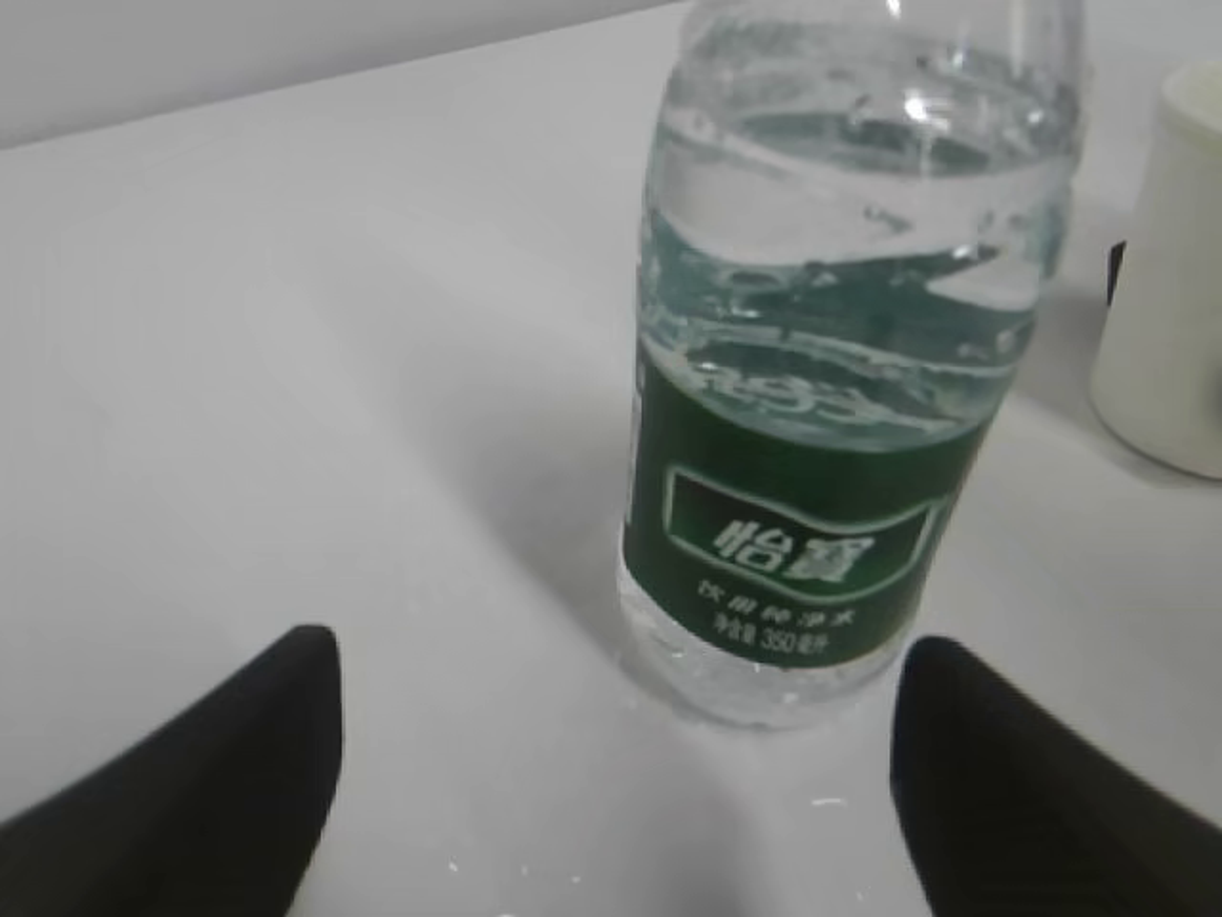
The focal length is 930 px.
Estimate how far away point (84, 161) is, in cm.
30.6
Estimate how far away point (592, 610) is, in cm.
18.9
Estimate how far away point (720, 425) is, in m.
0.123
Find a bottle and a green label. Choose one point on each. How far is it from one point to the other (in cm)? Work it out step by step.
Bottle: pixel (804, 390), depth ~ 11.7 cm
Green label: pixel (783, 549), depth ~ 13.2 cm
Gap in the image plane ~ 2.2 cm
Depth gap = 13.2 - 11.7 = 1.5 cm
Total distance = sqrt(gap in the image plane**2 + depth gap**2) = sqrt(2.2**2 + 1.5**2) = 2.7 cm
